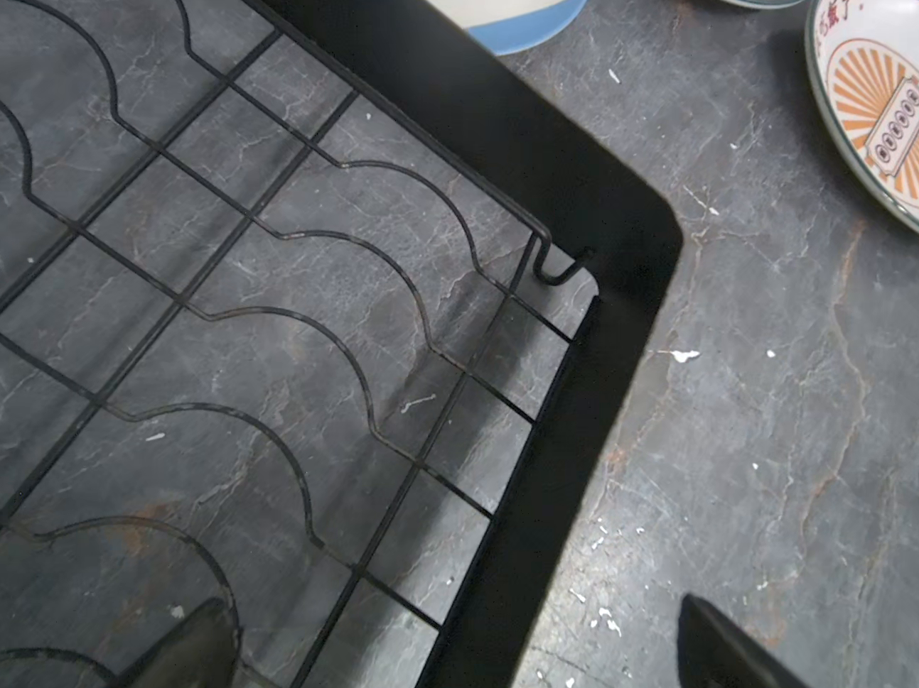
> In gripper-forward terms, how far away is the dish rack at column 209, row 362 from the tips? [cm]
8.3 cm
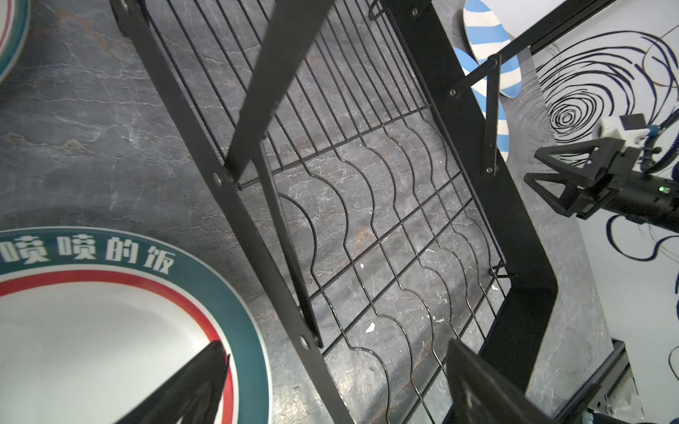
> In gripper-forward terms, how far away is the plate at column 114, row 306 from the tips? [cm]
3.5 cm
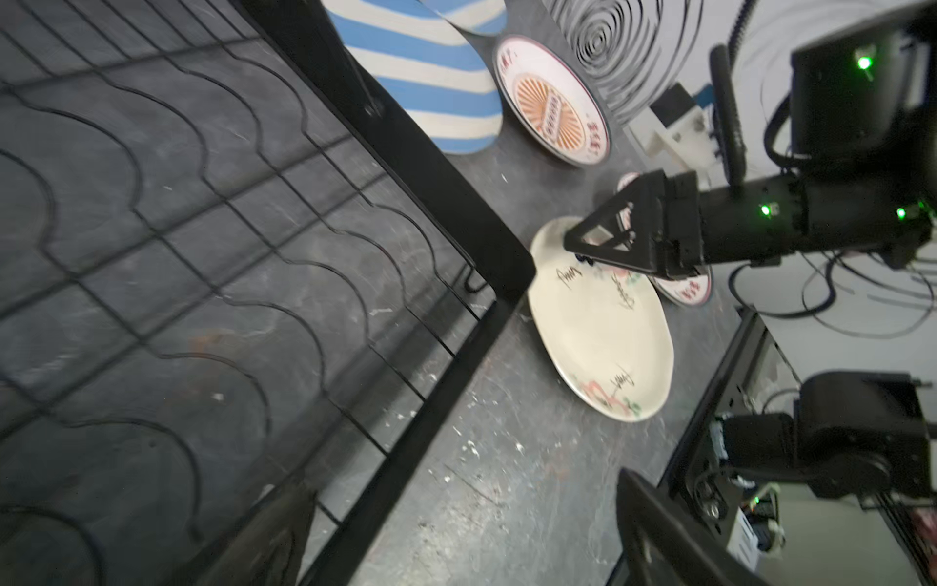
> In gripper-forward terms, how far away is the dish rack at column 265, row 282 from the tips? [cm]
11.7 cm
